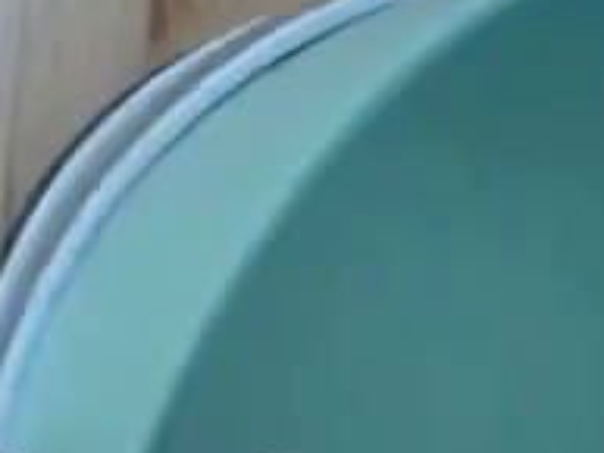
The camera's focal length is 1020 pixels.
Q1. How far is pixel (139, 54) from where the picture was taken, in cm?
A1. 25.8 cm

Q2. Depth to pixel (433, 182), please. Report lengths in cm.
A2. 14.4 cm

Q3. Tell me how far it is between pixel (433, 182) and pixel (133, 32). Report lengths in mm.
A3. 135 mm

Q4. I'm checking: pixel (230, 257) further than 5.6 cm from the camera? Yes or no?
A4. yes

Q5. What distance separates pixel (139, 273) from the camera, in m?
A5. 0.102 m

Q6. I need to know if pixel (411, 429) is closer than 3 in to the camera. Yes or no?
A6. no

